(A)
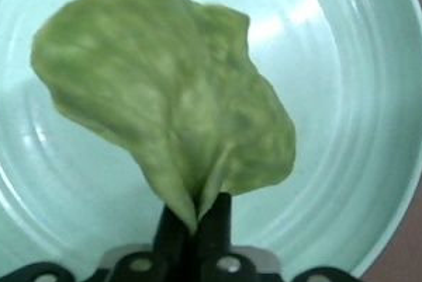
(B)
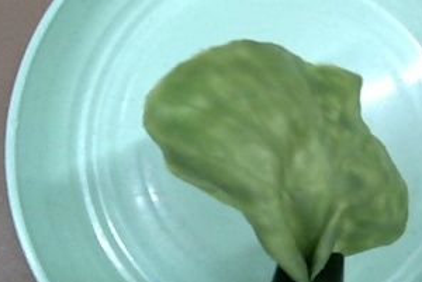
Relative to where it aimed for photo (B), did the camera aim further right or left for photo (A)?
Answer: right
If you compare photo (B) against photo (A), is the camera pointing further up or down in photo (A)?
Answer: down
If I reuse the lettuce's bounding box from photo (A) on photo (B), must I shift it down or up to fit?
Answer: down
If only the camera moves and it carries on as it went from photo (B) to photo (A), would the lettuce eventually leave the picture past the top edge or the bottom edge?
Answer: the top edge
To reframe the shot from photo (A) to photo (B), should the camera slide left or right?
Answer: left
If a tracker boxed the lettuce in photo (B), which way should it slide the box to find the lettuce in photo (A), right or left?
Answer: left
